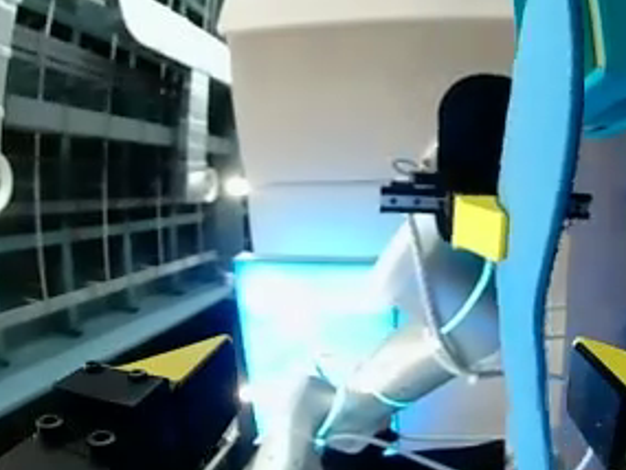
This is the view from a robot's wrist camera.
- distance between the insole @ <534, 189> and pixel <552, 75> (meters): 0.04
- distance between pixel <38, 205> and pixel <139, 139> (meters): 1.83
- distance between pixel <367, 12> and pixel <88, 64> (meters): 4.48
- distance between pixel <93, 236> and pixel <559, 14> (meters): 6.11
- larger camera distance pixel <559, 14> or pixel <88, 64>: pixel <88, 64>
